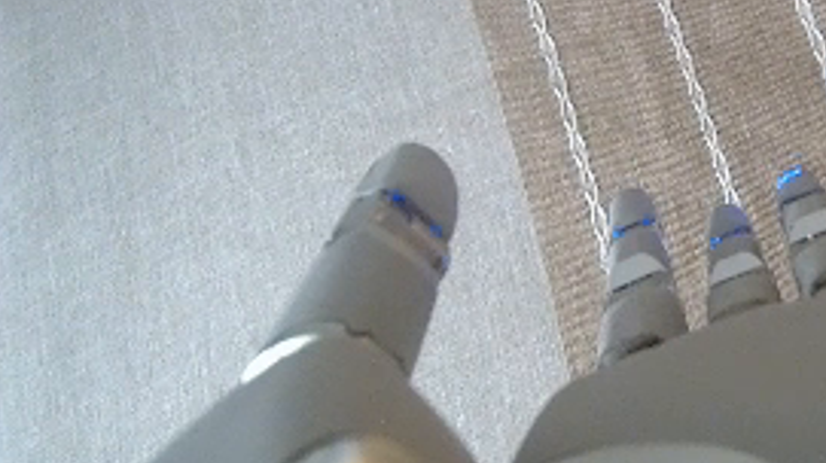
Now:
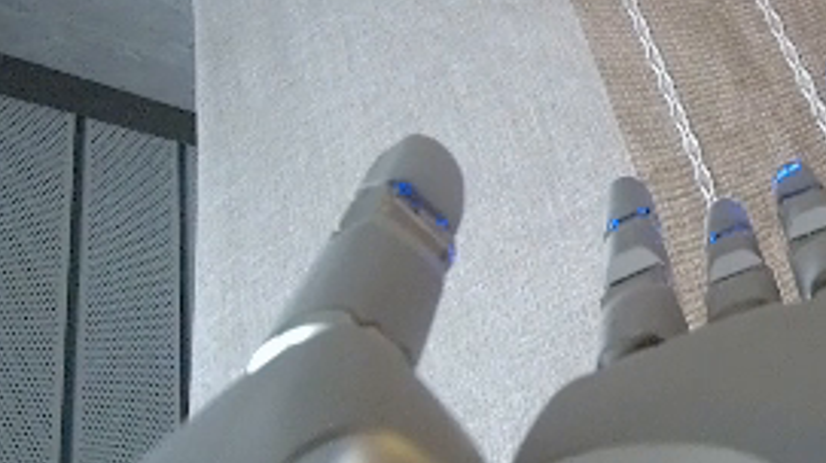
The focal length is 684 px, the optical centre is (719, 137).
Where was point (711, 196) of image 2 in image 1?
[564, 97]
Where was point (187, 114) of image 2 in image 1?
out of view
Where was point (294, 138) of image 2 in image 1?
out of view
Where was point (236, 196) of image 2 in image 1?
[42, 57]
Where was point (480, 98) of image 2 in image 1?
out of view
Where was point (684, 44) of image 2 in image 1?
out of view
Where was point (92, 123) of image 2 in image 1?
out of view
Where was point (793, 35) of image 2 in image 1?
out of view
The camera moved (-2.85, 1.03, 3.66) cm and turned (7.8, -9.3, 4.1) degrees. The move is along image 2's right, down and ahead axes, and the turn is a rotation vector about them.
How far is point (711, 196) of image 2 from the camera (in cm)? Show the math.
Same point in image 1: (564, 97)
Lens distortion: small
With the camera's turn undone = (564, 97) rotated by (-7.8, 9.3, -4.1) degrees = (678, 197)
Disparity in x = 678 - 711 = -33 px
Pixels from centre = 678 - 719 = -41 px
Depth = (focal length · move right - pixels from centre · move ahead) / disparity = (684 · (-2.85) - (-41) · 3.66) / (-33) = (-1949.4 - (-150.06)) / (-33) = -1799.34 / (-33) = 54.5 cm
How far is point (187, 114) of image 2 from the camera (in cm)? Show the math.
Same point in image 1: out of view, so can't triangulate
Depth ≈ 151.0 cm
